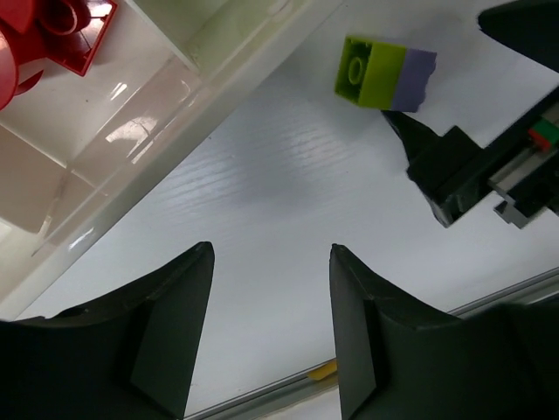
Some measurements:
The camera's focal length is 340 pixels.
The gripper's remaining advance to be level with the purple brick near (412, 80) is 8.6 cm.
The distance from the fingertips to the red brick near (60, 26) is 12.2 cm.
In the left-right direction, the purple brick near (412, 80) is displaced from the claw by 7.5 cm to the right.
